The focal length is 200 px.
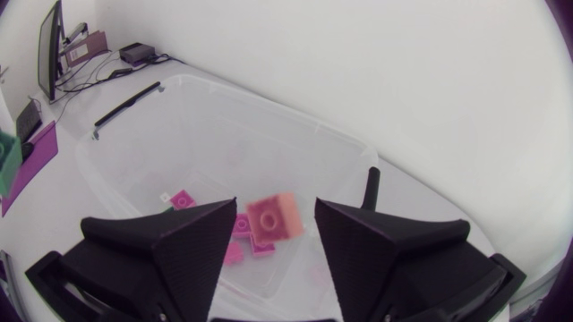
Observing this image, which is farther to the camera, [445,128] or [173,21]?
[173,21]

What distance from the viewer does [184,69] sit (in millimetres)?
658

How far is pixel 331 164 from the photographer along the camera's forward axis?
0.745 feet

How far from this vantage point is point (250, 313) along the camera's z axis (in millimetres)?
204

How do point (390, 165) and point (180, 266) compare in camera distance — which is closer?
point (180, 266)

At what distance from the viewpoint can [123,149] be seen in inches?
7.92

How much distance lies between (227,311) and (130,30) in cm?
141.8

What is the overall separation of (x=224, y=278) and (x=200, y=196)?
5.64 inches

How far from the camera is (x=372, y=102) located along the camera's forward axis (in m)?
0.41

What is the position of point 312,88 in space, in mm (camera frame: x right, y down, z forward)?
(82, -151, 479)

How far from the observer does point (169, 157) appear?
0.29m

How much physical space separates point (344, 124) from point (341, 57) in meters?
0.17

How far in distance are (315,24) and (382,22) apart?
0.480ft

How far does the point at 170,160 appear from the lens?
0.29m

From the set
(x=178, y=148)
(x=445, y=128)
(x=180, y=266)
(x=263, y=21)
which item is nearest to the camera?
(x=180, y=266)

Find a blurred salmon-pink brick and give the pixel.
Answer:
(274,217)

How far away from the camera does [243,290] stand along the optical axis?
227 millimetres

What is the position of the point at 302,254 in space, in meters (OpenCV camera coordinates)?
(0.036, 0.156, 0.276)
